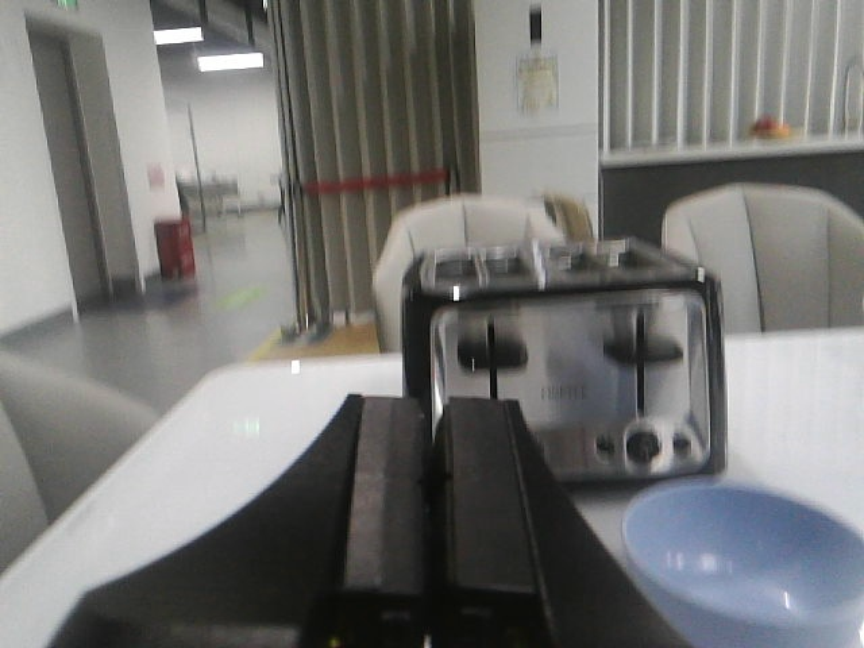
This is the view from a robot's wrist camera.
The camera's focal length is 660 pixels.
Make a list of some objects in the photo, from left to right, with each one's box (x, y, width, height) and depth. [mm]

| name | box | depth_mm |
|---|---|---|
| white chair | [0, 350, 158, 221] | 691 |
| white chair | [373, 194, 191, 158] | 1601 |
| silver black toaster | [402, 239, 324, 243] | 511 |
| blue bowl | [624, 479, 240, 169] | 427 |
| white chair | [662, 184, 202, 148] | 1383 |

